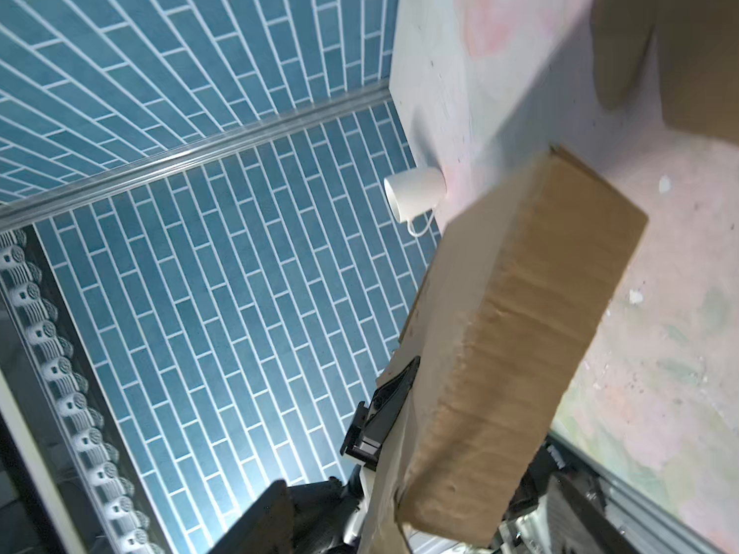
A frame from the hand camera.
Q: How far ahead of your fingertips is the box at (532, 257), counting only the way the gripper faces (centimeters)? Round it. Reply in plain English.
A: The forward distance from the fingertips along the approach axis to the box at (532, 257) is 5 centimeters.
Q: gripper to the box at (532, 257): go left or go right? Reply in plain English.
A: With the gripper as reference, the box at (532, 257) sits to the right.
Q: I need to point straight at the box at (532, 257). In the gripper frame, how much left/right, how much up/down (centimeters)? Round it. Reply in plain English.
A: To center the box at (532, 257) on the tool axis, the gripper moves 5 centimeters right and 5 centimeters up.
